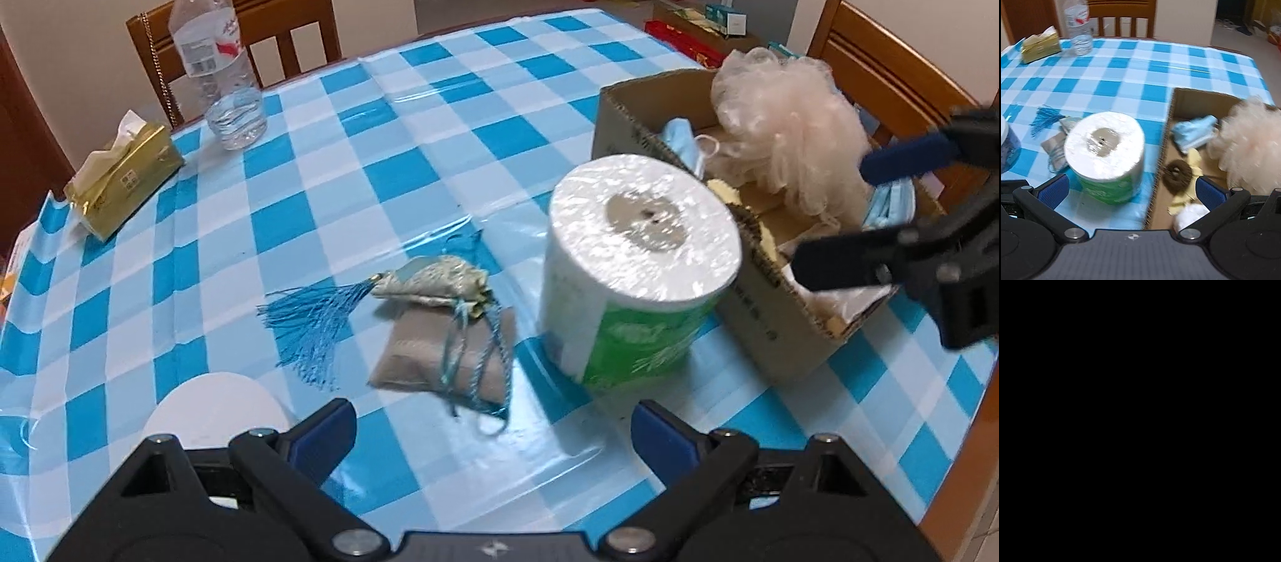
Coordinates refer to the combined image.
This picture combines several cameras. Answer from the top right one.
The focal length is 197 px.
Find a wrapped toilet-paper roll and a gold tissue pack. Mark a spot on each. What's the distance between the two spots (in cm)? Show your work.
Wrapped toilet-paper roll: pixel (1106, 151), depth ≈ 22.8 cm
Gold tissue pack: pixel (1041, 45), depth ≈ 54.1 cm
Offset across the image ≈ 40.1 cm
Depth offset = 54.1 - 22.8 = 31.3 cm
Total distance = √(offset across the image² + depth offset²) = √(40.1² + 31.3²) = 50.9 cm
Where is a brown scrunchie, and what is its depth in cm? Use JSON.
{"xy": [1178, 174], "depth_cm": 27.6}
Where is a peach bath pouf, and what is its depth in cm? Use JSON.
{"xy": [1259, 151], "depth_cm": 21.0}
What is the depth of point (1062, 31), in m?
2.12
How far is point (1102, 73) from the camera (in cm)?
49.6
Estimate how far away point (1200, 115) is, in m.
0.35
